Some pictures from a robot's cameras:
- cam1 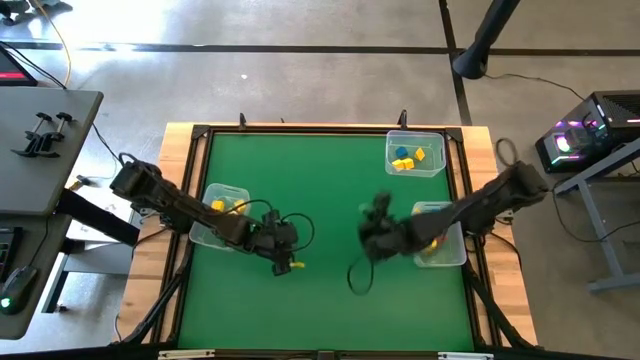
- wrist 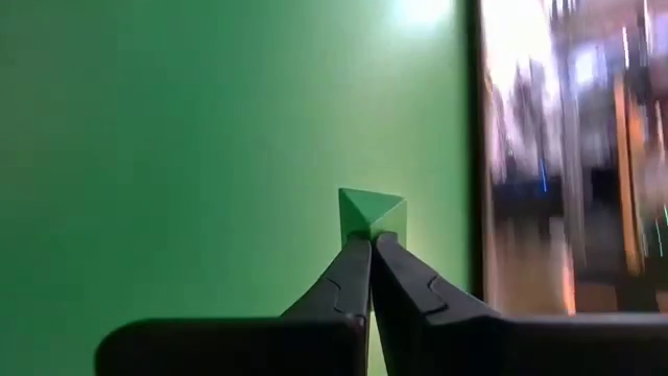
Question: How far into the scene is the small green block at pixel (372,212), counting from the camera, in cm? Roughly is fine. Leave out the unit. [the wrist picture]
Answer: 11

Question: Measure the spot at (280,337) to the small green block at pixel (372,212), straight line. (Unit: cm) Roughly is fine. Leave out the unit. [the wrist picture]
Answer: 7

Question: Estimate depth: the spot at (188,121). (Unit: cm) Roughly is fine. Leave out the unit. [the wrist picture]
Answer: 19

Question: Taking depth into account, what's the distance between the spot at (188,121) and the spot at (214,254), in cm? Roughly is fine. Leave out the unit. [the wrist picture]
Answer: 8

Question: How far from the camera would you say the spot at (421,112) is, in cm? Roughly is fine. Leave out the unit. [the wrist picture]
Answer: 37

